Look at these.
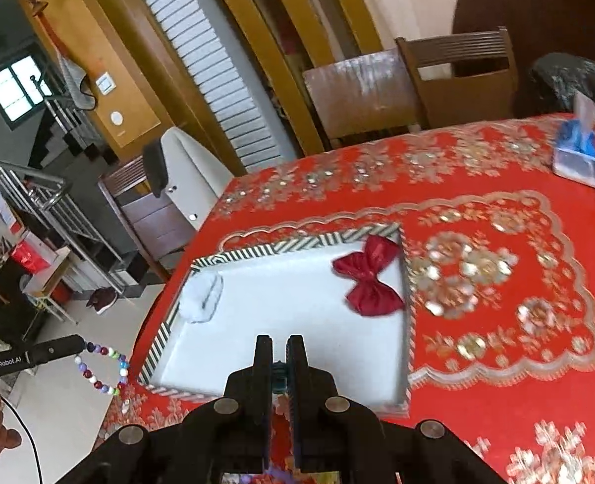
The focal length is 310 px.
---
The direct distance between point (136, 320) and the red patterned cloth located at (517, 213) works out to 207.2 centimeters.
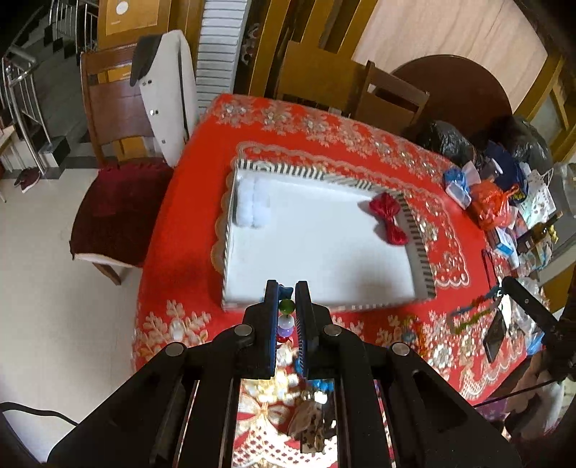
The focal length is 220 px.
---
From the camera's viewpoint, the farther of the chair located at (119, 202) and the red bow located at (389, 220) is the chair.
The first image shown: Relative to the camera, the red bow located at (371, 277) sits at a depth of 34.0 centimeters.
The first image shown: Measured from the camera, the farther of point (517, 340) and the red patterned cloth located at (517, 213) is the red patterned cloth located at (517, 213).
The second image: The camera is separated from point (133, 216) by 59.6 centimeters.
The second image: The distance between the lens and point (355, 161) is 48.2 centimeters.
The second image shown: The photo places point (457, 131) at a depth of 76.5 centimeters.
